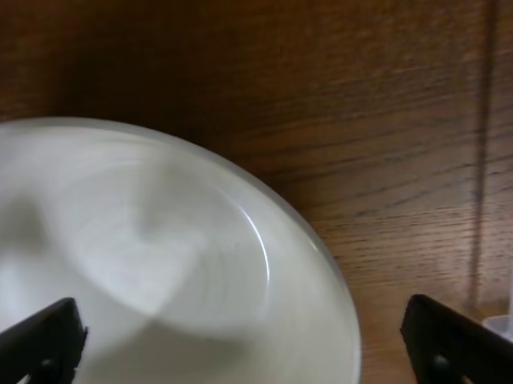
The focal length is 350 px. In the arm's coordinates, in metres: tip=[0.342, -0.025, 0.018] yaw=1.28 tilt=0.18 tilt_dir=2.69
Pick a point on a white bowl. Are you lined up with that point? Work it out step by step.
White bowl: pixel (82, 208)
Where the gripper would land: (241, 266)
Error right in the picture ~ -0.052 m
Error up in the picture ~ 0.022 m
Picture right, in the arm's axes = (cos(yaw), sin(yaw)) = (cos(1.28), sin(1.28)) = (0.287, 0.958)
Picture up, in the arm's axes = (-sin(yaw), cos(yaw)) = (-0.958, 0.287)
Move = error right * picture right + error up * picture up = -0.052 * (0.287, 0.958) + 0.022 * (-0.958, 0.287) = (-0.036, -0.044) m
New position = tip + move = (0.342, -0.025) + (-0.036, -0.044) = (0.306, -0.069) m
Distance to move = sqrt((-0.036)**2 + (-0.044)**2) = 0.057 m
Lined up (within 0.02 m)? 0.057 >= 0.02, so no
